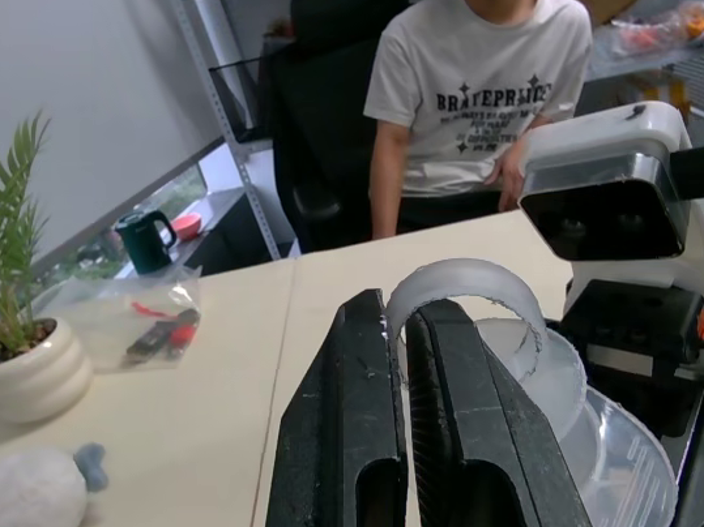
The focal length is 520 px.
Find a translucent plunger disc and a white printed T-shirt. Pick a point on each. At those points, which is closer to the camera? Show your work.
Translucent plunger disc: pixel (563, 380), depth: about 10.2 cm
White printed T-shirt: pixel (481, 82), depth: about 106.7 cm
Depths: 10.2 < 106.7
Answer: translucent plunger disc
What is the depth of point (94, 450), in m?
0.383
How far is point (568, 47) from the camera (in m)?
1.057
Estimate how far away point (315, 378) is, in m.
0.077
